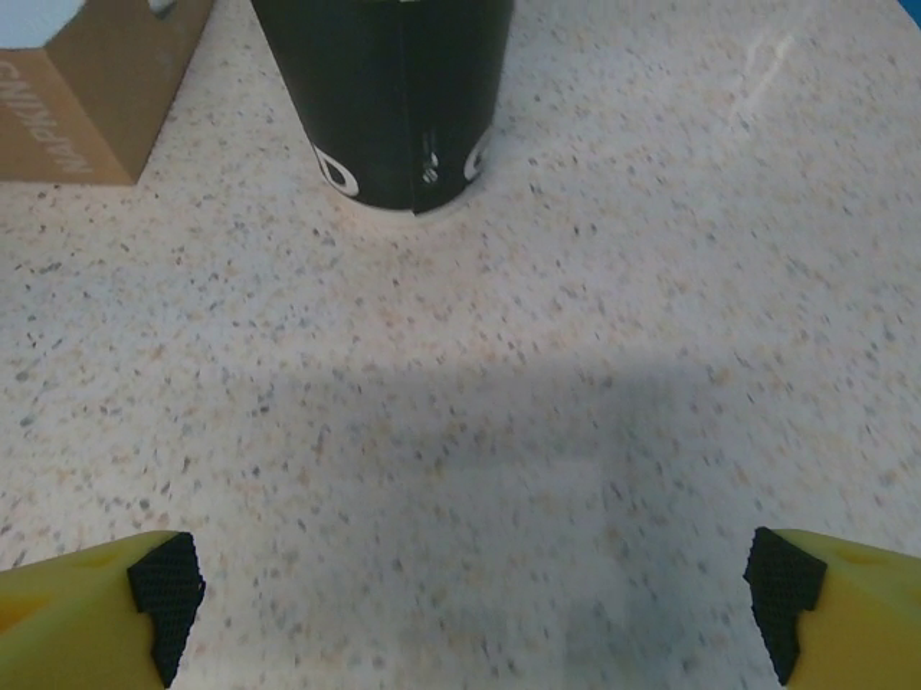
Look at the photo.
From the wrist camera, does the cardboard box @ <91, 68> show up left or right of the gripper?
left
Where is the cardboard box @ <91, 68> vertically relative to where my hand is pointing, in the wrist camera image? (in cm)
7.5 centimeters up
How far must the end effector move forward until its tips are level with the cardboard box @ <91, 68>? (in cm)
about 14.9 centimeters
